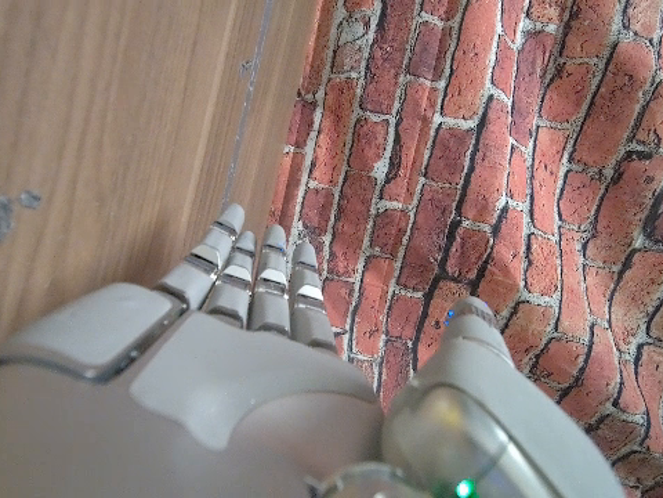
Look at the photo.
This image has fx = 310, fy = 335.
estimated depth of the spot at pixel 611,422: 23.8 inches.
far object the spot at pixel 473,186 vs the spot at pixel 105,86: The spot at pixel 473,186.
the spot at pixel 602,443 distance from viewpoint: 24.8 inches.
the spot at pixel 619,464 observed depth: 25.2 inches.
